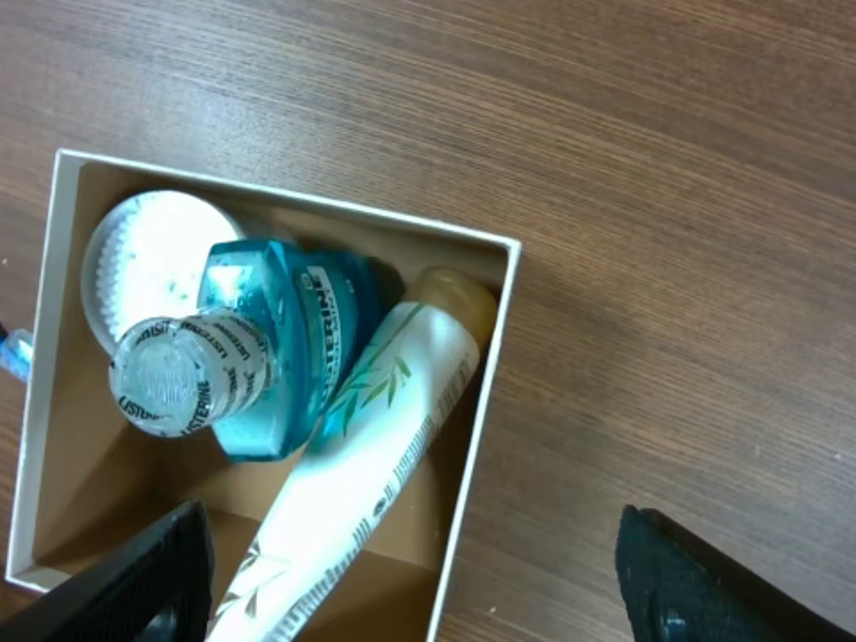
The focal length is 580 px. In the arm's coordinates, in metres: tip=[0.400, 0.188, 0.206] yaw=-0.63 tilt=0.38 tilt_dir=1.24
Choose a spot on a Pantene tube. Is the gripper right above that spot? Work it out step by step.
Pantene tube: pixel (418, 364)
Spot straight below the gripper: (474, 373)
Error right in the image ≈ -0.022 m
Error up in the image ≈ 0.006 m
Image right, in the arm's axes = (cos(yaw), sin(yaw)) = (cos(-0.63), sin(-0.63)) = (0.808, -0.589)
Image up, in the arm's axes = (-sin(yaw), cos(yaw)) = (0.589, 0.808)
Move = error right × image right + error up × image up = -0.022 × (0.808, -0.589) + 0.006 × (0.589, 0.808) = (-0.014, 0.018) m
New position = tip + move = (0.400, 0.188) + (-0.014, 0.018) = (0.386, 0.206) m
Distance to move = √((-0.014)² + 0.018²) = 0.023 m
Lined up (within 0.02 m)? 0.023 ≥ 0.02, so no
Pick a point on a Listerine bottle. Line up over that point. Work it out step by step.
Listerine bottle: pixel (234, 368)
Spot straight below the gripper: (474, 373)
Error right in the image ≈ -0.060 m
Error up in the image ≈ 0.017 m
Image right, in the arm's axes = (cos(yaw), sin(yaw)) = (cos(-0.63), sin(-0.63)) = (0.808, -0.589)
Image up, in the arm's axes = (-sin(yaw), cos(yaw)) = (0.589, 0.808)
Move = error right × image right + error up × image up = -0.060 × (0.808, -0.589) + 0.017 × (0.589, 0.808) = (-0.038, 0.049) m
New position = tip + move = (0.400, 0.188) + (-0.038, 0.049) = (0.362, 0.237) m
Distance to move = √((-0.038)² + 0.049²) = 0.062 m
Already lined up (within 0.02 m)? 0.062 ≥ 0.02, so no
